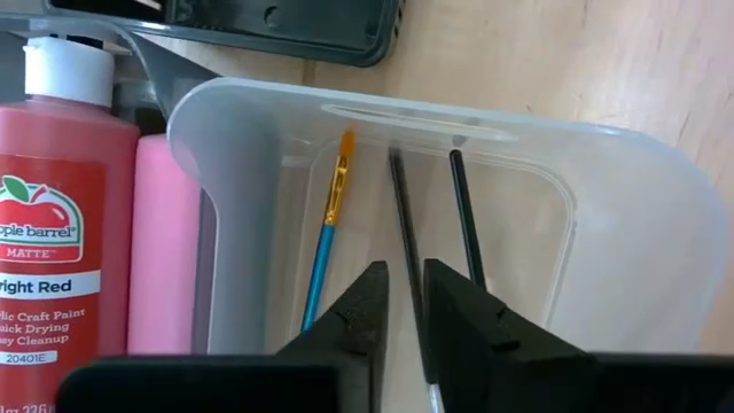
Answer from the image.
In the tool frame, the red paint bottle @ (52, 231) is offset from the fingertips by 12.6 cm to the left, 0.3 cm up and 2.6 cm forward.
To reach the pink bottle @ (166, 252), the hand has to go left.
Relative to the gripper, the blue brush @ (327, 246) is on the left.
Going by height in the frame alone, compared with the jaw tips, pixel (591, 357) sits lower.
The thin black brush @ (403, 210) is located 6.4 cm from the end effector's fingertips.
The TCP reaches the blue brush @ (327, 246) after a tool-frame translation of 3.1 cm to the left, 2.3 cm down and 6.7 cm forward.
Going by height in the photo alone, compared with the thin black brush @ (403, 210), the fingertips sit lower.
